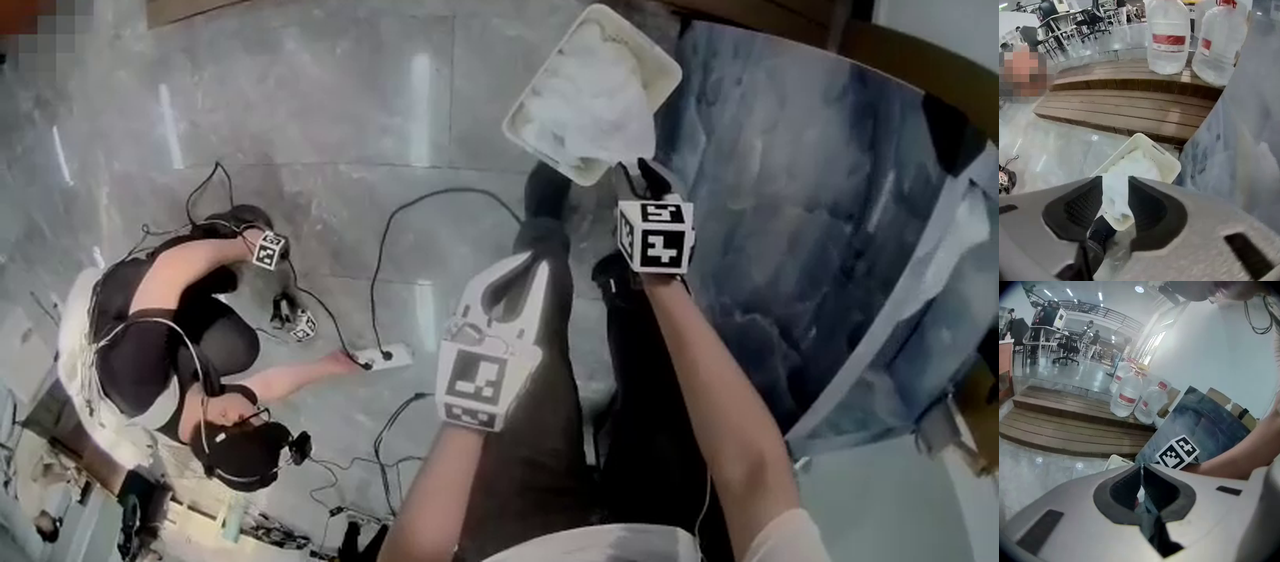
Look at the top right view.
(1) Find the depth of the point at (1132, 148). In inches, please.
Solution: around 21.0 inches
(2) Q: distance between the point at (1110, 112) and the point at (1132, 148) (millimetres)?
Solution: around 285 millimetres
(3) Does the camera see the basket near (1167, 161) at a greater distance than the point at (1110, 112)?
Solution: no
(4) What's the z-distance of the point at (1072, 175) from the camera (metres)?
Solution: around 0.540 metres
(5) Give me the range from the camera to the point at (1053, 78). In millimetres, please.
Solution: around 775 millimetres
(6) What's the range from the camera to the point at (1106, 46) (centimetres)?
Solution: around 82.9 centimetres
